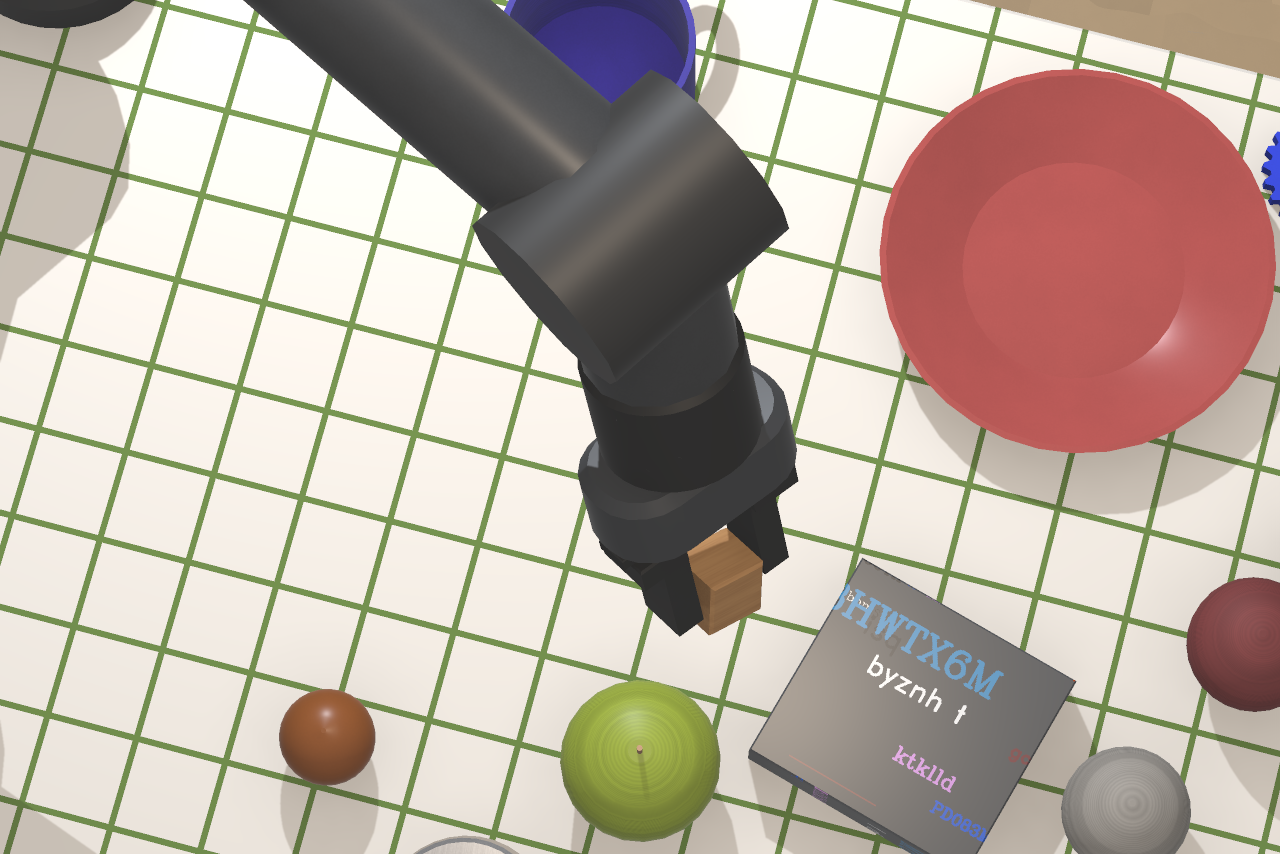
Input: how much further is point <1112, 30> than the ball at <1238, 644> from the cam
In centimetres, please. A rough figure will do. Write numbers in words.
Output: one hundred two centimetres
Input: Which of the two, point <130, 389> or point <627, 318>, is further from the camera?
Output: point <130, 389>
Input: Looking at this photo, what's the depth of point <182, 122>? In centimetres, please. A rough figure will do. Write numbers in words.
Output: two hundred centimetres
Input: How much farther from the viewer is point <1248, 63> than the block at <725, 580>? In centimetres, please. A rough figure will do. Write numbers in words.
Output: one hundred ten centimetres
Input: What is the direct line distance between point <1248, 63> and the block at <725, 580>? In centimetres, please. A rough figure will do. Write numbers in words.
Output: one hundred twenty centimetres
